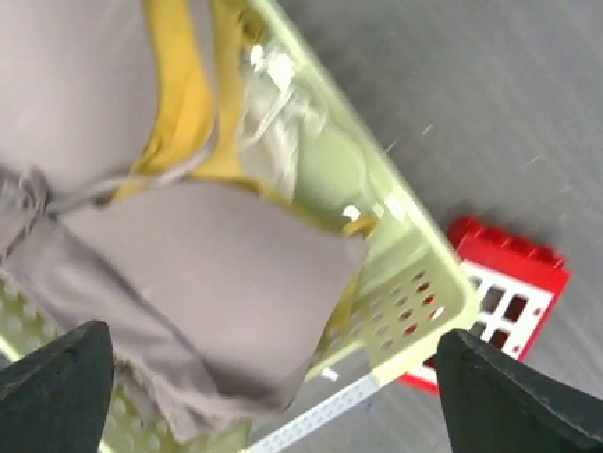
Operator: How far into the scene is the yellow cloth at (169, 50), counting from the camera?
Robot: About 11.9 in
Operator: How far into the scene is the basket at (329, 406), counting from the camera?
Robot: About 11.9 in
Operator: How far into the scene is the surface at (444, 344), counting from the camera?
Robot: About 5.6 in
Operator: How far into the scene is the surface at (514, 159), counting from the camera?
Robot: About 13.6 in
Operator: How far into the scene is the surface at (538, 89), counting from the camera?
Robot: About 13.2 in
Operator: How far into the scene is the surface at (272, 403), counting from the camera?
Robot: About 12.7 in
